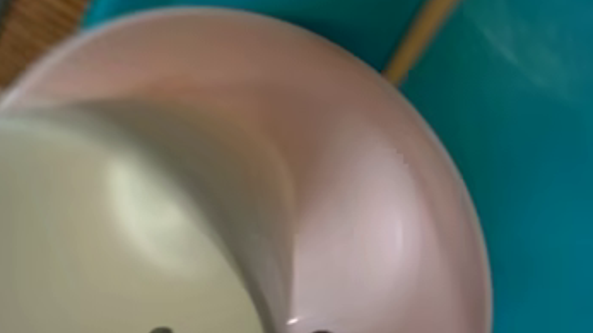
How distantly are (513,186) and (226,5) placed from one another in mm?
93

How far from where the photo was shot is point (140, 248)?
0.145 m

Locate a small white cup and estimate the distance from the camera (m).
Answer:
(7,280), 0.124 m

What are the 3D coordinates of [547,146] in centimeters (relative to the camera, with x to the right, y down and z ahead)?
(6.4, -0.5, 15.0)

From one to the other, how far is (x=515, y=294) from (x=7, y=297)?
131 mm

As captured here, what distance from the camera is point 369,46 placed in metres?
0.153

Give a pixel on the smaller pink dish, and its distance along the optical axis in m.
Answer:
(381, 212), 0.152 m

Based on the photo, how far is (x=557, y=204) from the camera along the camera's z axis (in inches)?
5.97

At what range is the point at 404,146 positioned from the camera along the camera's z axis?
148 millimetres

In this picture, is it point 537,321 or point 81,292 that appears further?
point 537,321

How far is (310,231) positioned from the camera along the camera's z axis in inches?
6.16

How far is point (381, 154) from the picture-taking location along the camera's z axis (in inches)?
5.83

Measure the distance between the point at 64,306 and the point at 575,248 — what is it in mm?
132

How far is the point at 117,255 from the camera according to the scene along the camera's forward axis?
14.2cm

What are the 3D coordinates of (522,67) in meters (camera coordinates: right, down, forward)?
(0.057, -0.025, 0.147)

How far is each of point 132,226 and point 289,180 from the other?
4.4 cm

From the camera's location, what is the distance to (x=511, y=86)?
0.488ft
